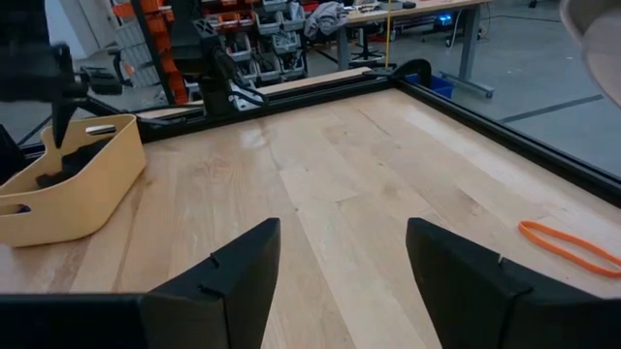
Prompt: Estimate the true distance between the spot at pixel x=418, y=153 and the spot at pixel x=349, y=303.
Response: 0.25 m

Prompt: depth of the spot at pixel x=512, y=35
Response: 4.10 m

Prompt: Which is nearer to the camera, would you say: the spot at pixel x=14, y=155 or the spot at pixel x=452, y=31?
Response: the spot at pixel x=14, y=155

Prompt: Pick the farther one: the spot at pixel x=264, y=16 or the spot at pixel x=590, y=81.
Response: the spot at pixel x=590, y=81

Prompt: Say the depth of the spot at pixel x=418, y=153.
Response: 0.43 m

Prompt: At what distance from the camera does the spot at pixel x=349, y=303 appear?
Response: 0.25 m

